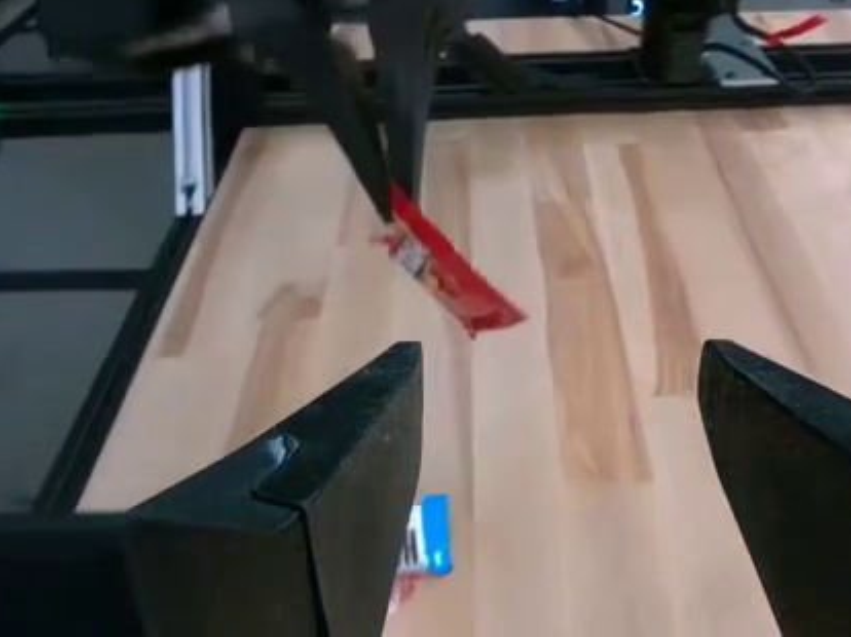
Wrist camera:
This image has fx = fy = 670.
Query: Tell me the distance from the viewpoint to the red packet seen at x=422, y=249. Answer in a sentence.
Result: That's 23.7 centimeters.
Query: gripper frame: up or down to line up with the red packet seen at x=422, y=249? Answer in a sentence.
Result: Move the gripper down.
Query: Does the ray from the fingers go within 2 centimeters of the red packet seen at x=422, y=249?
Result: nope
